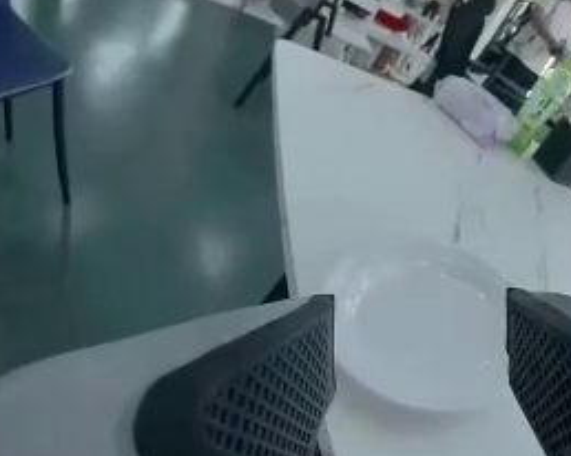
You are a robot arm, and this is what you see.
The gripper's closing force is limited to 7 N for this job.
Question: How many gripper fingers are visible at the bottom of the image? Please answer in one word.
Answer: Two

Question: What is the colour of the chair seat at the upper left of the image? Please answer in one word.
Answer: Blue

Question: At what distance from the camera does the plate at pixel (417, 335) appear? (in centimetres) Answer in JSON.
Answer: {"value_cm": 20.5}

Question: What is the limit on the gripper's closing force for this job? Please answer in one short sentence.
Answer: The gripper's closing force is limited to 7 N.

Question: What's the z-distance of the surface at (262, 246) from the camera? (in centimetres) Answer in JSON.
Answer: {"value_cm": 121.2}

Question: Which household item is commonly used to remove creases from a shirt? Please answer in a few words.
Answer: A clothes iron

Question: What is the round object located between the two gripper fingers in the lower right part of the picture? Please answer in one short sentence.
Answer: It is a plate.

